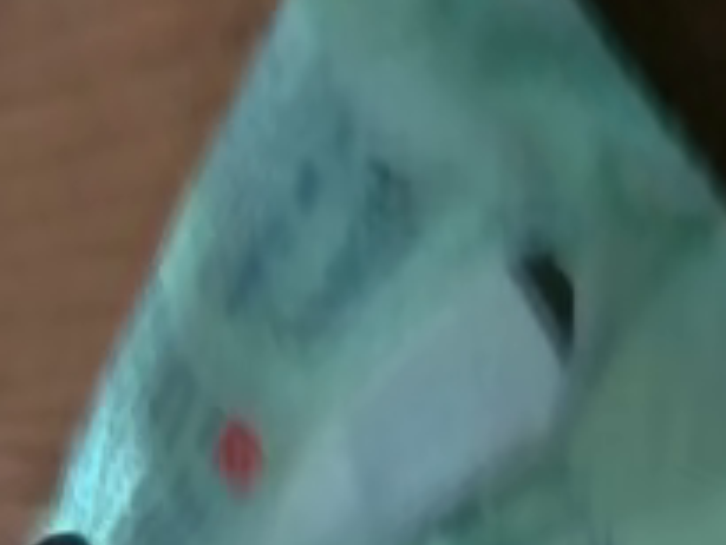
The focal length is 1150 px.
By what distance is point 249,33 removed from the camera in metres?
0.11

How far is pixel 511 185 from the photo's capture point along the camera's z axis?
8.3 centimetres

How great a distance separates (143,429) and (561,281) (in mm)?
41

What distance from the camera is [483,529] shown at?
83 mm

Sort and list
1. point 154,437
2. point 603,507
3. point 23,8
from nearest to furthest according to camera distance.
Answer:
point 603,507 → point 154,437 → point 23,8

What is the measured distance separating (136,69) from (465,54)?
5.1 centimetres

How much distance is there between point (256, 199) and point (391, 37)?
18 millimetres

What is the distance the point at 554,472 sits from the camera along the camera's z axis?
0.08m

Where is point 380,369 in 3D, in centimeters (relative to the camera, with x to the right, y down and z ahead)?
(0.2, 0.7, 8.8)

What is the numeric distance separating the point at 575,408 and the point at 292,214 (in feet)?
0.09

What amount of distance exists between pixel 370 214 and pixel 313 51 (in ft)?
0.05

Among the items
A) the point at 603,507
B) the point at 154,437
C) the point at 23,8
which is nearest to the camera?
the point at 603,507

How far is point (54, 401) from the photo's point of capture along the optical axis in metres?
0.15

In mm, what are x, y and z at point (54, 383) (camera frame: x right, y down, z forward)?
(-39, 14, 153)

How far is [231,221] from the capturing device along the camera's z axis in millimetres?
96

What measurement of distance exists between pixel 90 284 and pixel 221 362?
50 mm

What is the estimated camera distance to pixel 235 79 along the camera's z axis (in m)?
0.12

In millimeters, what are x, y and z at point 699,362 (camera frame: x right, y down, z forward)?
(24, 6, 79)

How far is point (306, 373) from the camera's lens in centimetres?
9.2

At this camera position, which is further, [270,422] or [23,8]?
[23,8]

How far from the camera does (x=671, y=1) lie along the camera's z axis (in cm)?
9.0

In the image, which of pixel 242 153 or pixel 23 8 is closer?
pixel 242 153
